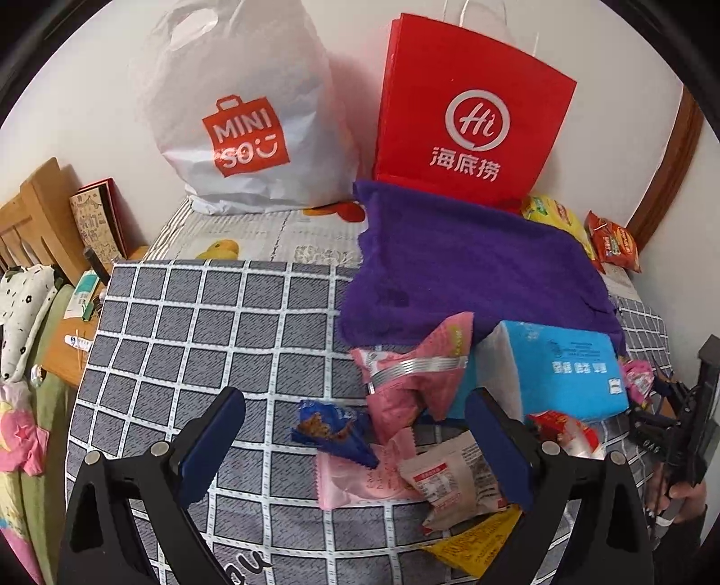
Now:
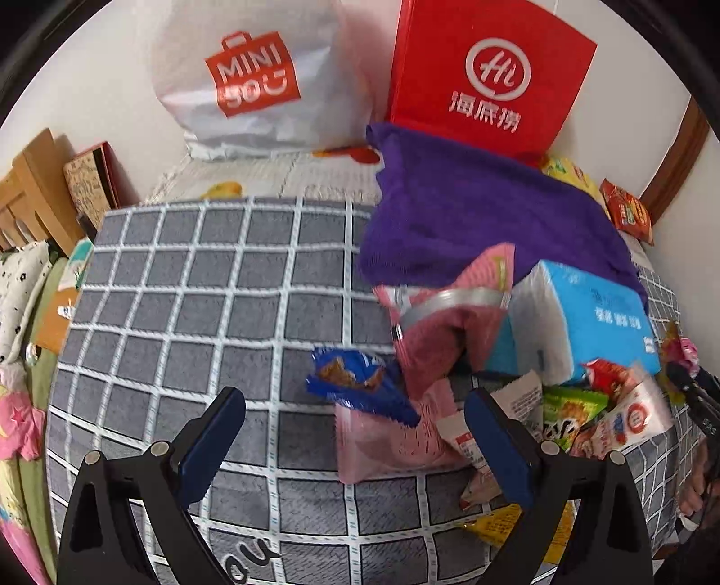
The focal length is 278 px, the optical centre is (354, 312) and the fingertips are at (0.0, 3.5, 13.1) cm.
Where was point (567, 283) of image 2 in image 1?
[525, 341]
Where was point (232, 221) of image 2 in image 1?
[230, 283]
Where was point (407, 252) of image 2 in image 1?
[380, 318]
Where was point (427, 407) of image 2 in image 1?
[390, 451]
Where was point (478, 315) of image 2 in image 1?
[433, 379]
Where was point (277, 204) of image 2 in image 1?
[270, 268]
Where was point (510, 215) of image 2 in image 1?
[485, 268]
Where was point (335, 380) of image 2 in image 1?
[314, 431]
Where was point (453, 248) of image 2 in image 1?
[422, 313]
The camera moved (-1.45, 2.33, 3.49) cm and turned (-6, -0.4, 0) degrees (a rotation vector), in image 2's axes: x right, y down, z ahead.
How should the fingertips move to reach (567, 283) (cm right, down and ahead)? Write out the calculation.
Match in image 1: (525, 341)
Lens distortion: too large to triangulate
Depth ≈ 15.0 cm
Right of the camera ≈ 14.7 cm
Down from the camera ≈ -2.1 cm
From the fingertips = (right, down, depth) - fingertips = (14.7, -2.1, 15.0) - (0.0, 3.5, 13.1) = (14.7, -5.6, 1.9) cm
Between the fingers? no
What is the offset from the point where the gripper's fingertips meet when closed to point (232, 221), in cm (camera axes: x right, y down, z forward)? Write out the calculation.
Match in image 1: (230, 283)
Lens distortion: too large to triangulate
Depth ≈ 20.8 cm
Right of the camera ≈ -10.3 cm
Down from the camera ≈ -7.7 cm
From the fingertips = (right, down, depth) - fingertips = (-10.3, -7.7, 20.8) - (0.0, 3.5, 13.1) = (-10.3, -11.2, 7.7) cm
Between the fingers? no
